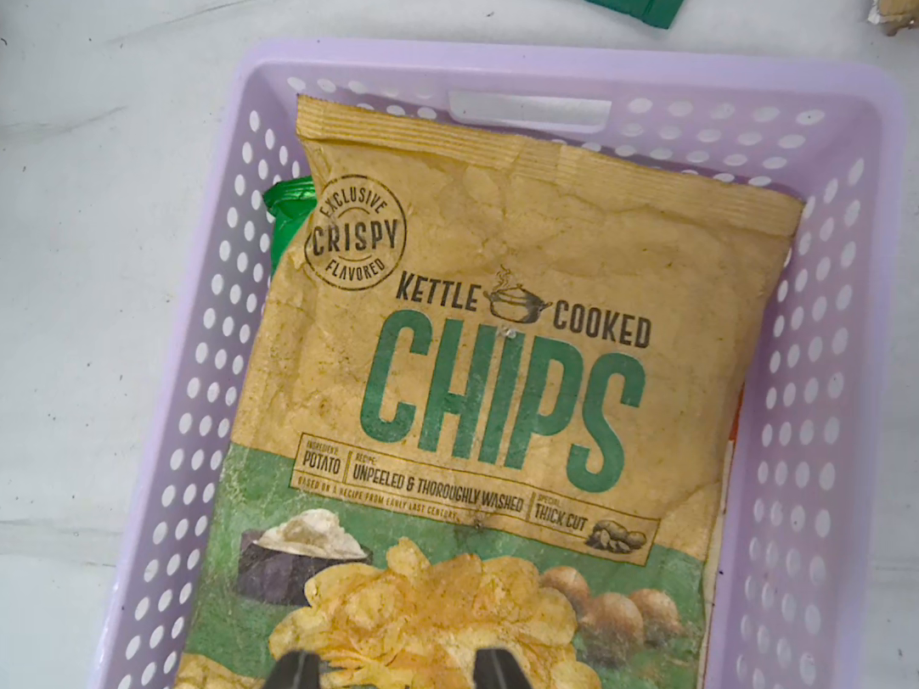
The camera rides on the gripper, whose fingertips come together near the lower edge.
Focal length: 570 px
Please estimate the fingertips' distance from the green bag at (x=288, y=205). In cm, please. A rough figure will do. 21 cm
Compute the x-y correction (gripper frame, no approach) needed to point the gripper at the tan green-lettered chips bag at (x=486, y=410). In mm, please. 34 mm right; 32 mm down
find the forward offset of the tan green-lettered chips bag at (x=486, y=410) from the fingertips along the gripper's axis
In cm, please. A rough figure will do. 13 cm
